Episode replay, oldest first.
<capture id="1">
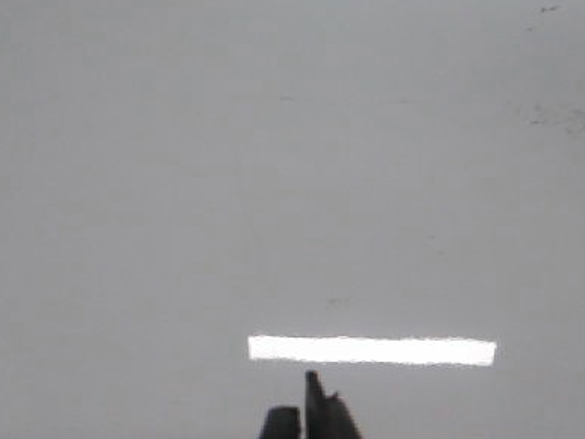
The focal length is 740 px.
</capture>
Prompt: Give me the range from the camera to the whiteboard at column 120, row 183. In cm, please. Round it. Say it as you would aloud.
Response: Thirty-five centimetres

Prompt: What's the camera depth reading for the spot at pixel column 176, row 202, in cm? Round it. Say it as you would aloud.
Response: Thirty-five centimetres

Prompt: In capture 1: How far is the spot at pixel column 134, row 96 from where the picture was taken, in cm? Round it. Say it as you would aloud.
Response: Thirty-six centimetres

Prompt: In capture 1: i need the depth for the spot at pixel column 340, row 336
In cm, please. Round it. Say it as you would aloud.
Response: Thirty-three centimetres

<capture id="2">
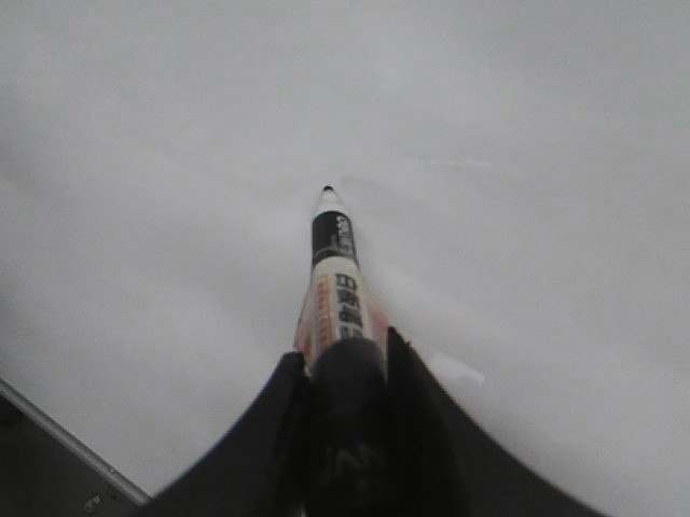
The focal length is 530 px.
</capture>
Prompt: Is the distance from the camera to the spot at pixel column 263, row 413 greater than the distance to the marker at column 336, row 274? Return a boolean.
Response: False

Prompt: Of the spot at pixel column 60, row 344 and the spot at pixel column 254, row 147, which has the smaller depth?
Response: The spot at pixel column 254, row 147

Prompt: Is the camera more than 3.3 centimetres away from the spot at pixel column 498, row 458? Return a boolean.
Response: True

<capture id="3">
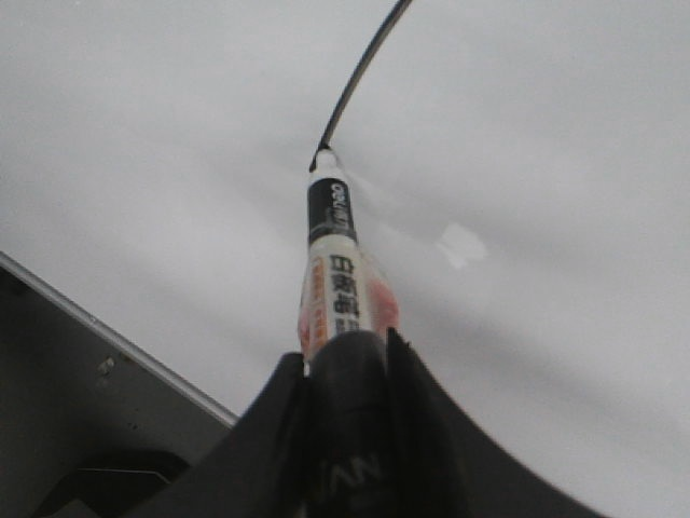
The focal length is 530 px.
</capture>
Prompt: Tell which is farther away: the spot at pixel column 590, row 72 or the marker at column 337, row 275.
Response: The spot at pixel column 590, row 72

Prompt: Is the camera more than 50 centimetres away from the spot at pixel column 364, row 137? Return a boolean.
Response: False

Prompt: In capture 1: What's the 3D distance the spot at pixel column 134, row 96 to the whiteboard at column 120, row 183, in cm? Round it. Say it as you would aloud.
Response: Four centimetres

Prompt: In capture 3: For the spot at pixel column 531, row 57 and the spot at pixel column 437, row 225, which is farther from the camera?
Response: The spot at pixel column 437, row 225

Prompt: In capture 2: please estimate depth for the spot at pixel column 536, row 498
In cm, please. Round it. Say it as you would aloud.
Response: Six centimetres

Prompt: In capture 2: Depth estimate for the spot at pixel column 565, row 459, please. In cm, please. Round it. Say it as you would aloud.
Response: Twenty-three centimetres

